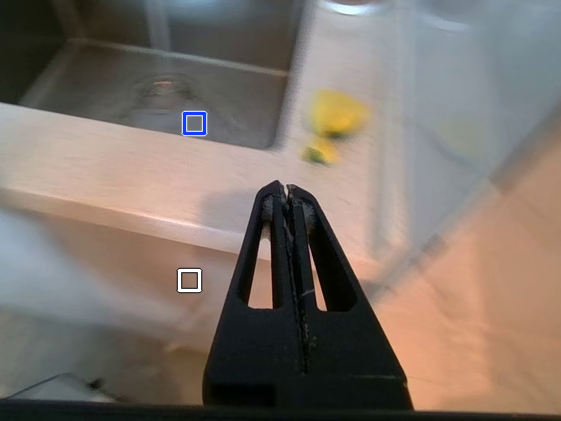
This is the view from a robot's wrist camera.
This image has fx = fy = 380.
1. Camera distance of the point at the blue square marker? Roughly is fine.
about 68 centimeters
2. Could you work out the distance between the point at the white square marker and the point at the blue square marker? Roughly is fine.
about 34 centimeters
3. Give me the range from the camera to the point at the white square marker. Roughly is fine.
about 45 centimeters
